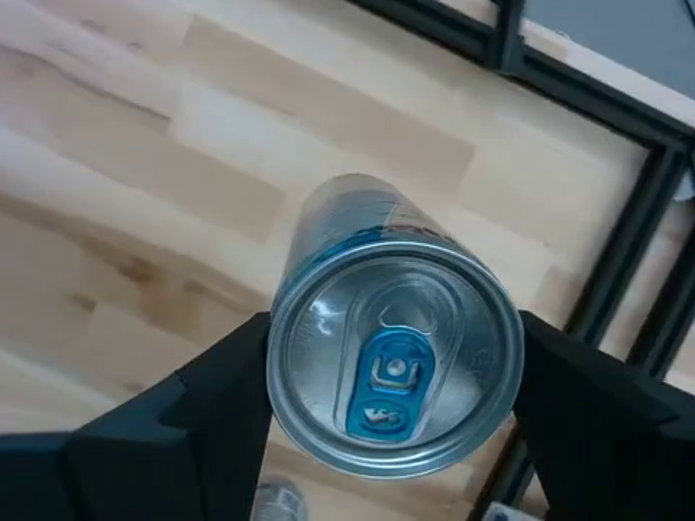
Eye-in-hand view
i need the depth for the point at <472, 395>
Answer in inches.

3.7 in

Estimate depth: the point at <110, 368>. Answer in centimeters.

35.6 cm

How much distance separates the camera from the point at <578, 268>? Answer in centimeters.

34.5 cm

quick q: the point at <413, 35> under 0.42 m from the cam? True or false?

true

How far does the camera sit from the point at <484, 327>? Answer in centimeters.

9.1 cm

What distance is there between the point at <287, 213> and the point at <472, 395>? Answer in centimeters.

26.9 cm

